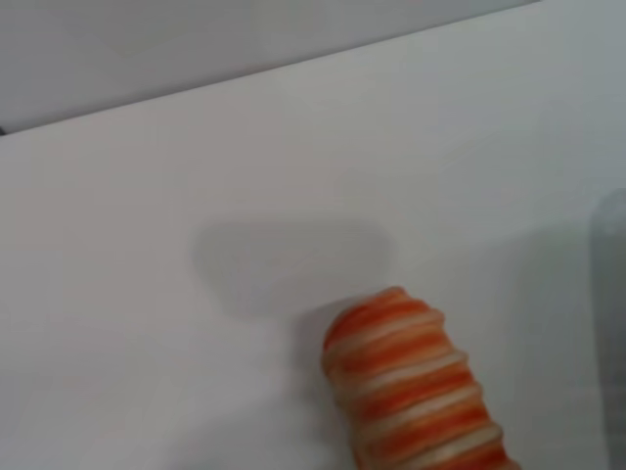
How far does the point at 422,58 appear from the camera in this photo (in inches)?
14.60

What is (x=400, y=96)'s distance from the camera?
1.179ft

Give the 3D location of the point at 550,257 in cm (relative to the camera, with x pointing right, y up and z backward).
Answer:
(12.7, -1.0, -31.3)

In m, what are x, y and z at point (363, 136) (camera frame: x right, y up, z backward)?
(0.033, 0.059, -0.348)

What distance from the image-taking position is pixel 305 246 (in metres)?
0.319

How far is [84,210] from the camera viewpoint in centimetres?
33.3

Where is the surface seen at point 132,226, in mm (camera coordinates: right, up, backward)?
(-95, 6, -328)

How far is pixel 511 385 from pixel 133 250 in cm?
20.4

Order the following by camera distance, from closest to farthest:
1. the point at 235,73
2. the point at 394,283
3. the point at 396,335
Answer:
the point at 396,335, the point at 394,283, the point at 235,73

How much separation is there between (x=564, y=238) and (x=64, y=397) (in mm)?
266

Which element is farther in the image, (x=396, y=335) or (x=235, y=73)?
(x=235, y=73)

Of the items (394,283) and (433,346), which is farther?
(394,283)

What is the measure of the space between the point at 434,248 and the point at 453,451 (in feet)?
0.372

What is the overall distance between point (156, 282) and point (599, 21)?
316 millimetres

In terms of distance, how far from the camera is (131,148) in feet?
1.146

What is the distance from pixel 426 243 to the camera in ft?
1.043

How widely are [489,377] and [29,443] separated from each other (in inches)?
8.69

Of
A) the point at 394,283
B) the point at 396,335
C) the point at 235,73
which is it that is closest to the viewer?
the point at 396,335

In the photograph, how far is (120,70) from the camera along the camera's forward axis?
343 millimetres

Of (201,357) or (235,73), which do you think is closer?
(201,357)

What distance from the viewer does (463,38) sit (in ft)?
1.235

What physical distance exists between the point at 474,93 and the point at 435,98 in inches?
0.92

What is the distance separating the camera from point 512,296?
0.305m
